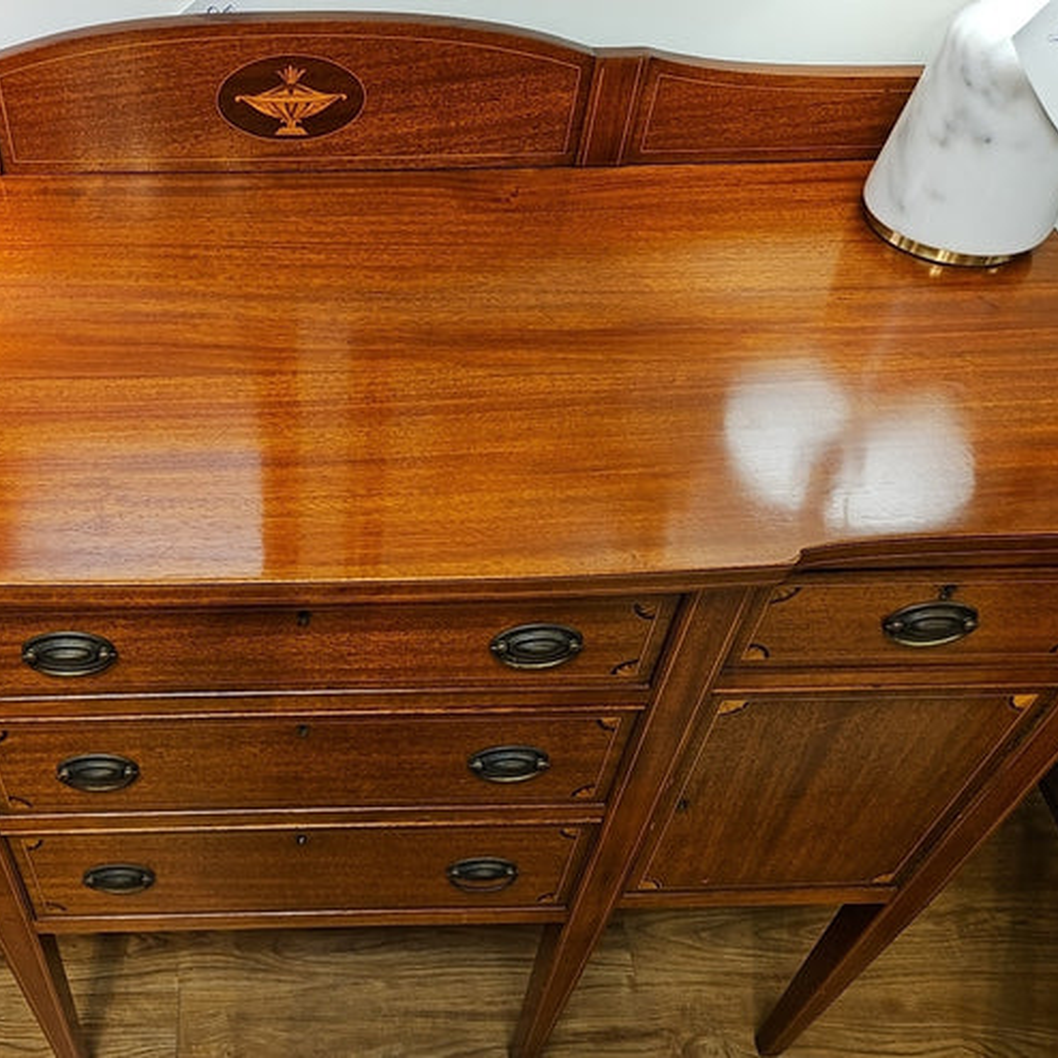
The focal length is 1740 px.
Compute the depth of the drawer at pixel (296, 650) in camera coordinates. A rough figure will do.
Relative to the camera, the drawer at pixel (296, 650) sits at a depth of 1.6 m.
